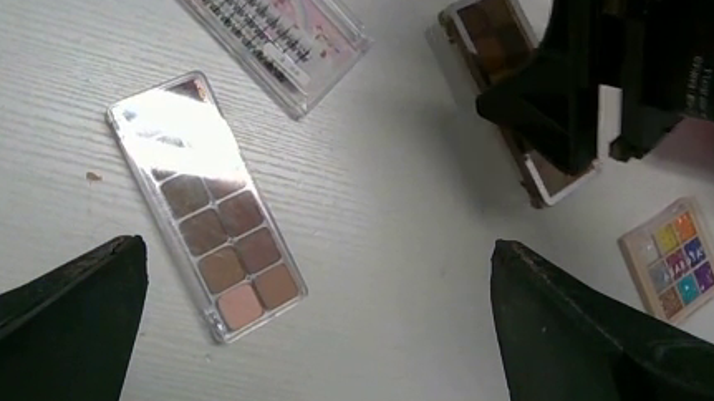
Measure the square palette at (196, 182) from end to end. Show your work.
True span ≈ 13.1 cm
Opposite edges: (152, 90), (264, 322)
Span in pixels = √((264 − 152)² + (322 − 90)²) = 258 px
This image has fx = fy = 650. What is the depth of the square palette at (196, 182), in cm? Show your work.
Depth = focal length × true span / span in pixels = 650 × 13.1 / 258 = 33.0 cm
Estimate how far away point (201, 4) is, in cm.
34.1
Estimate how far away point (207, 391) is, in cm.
32.0
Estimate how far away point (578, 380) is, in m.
0.093
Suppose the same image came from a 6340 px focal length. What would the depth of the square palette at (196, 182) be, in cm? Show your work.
Depth = focal length × true span / span in pixels = 6340 × 13.1 / 258 = 321.9 cm
